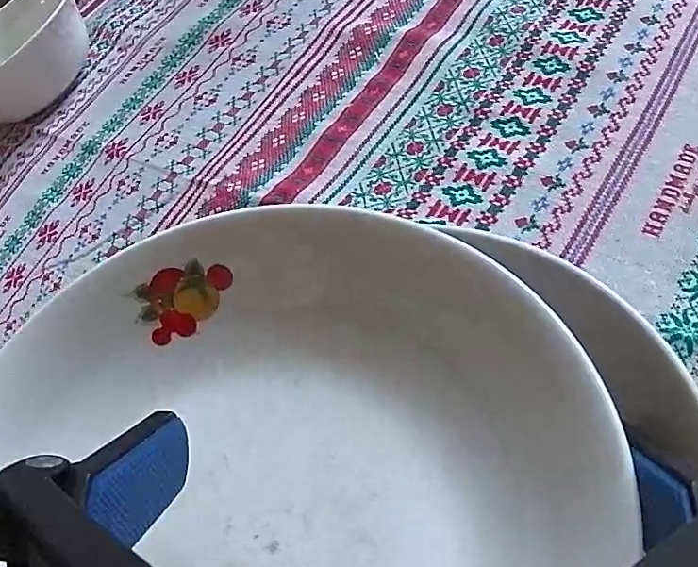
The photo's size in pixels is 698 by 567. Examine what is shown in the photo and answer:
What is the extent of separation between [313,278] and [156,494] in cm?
6.7

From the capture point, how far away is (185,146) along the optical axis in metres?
0.329

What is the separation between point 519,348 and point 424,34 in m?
0.209

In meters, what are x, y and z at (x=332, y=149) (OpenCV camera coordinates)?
(-0.007, -0.055, 0.284)

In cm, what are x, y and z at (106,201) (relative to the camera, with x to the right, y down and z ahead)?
(-12.0, -4.0, 33.0)

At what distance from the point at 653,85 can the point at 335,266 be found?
6.03 inches

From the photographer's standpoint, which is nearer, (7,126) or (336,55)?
(336,55)

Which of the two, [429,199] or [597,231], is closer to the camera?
[597,231]

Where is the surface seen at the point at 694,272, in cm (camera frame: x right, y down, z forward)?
(10.3, -0.3, 19.3)

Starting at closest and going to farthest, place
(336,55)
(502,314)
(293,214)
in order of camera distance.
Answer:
1. (502,314)
2. (293,214)
3. (336,55)

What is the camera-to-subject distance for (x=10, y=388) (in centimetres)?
17.3

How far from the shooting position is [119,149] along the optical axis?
352 millimetres

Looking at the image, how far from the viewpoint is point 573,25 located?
0.274 metres

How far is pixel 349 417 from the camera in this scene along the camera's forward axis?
0.534ft

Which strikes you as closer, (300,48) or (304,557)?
(304,557)

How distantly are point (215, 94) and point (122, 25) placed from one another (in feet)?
0.486

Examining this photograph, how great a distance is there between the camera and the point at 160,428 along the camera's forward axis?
0.413 feet

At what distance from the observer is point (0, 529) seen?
0.271 ft

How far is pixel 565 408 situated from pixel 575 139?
144 mm

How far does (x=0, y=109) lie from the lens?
0.396 m

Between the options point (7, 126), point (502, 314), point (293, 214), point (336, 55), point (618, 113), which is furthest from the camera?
point (7, 126)

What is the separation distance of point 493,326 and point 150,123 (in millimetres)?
268

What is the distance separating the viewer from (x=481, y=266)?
14.6 centimetres
